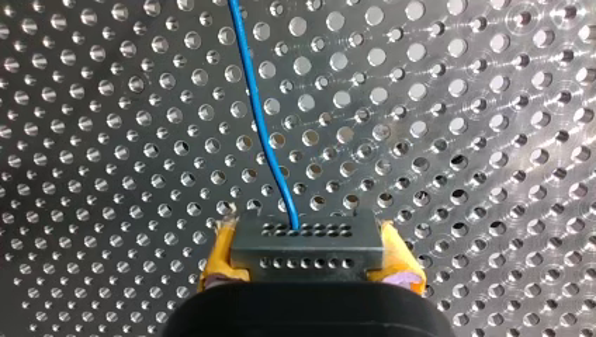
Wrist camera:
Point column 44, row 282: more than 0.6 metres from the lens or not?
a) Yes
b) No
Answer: b
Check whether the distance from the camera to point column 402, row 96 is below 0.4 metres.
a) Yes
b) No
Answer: a
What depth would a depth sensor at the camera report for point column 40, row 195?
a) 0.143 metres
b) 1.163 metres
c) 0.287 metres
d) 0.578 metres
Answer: c
